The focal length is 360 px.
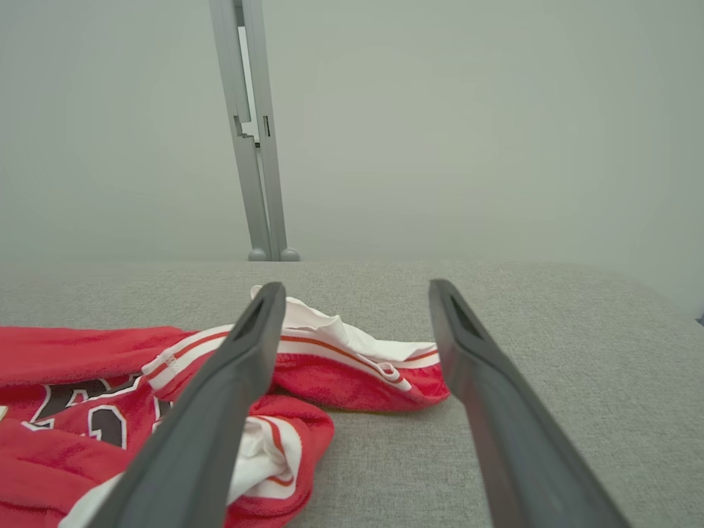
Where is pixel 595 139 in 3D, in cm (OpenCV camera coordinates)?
(42.0, -21.4, 62.3)

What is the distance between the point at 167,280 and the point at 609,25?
72.7 cm

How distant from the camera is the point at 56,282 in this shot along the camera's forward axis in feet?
1.320

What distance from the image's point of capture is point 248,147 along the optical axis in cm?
65.9

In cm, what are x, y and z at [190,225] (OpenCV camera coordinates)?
(-33.1, -7.9, 73.6)

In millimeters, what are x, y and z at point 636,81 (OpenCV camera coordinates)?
(462, -295, 578)

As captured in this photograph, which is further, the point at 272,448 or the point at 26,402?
the point at 26,402

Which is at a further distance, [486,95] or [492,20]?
[486,95]

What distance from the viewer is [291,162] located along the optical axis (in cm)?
66.8

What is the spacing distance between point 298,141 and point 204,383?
2.064 ft

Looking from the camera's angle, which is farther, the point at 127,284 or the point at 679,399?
the point at 127,284

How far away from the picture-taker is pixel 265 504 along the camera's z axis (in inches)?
6.88

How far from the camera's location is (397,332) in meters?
0.316

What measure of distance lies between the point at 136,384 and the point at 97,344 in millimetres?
91

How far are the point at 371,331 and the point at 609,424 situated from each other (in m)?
0.178

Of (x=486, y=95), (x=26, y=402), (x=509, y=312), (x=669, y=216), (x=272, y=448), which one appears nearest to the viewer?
(x=272, y=448)

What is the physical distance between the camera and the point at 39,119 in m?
0.645

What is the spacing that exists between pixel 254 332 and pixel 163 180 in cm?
71.8

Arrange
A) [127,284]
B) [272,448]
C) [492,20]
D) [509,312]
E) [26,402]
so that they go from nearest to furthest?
1. [272,448]
2. [26,402]
3. [509,312]
4. [127,284]
5. [492,20]

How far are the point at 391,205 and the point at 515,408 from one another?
0.646 m

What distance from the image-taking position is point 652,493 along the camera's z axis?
0.650 ft

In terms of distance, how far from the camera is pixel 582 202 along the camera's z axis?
2.223ft

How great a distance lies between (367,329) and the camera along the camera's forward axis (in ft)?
1.047
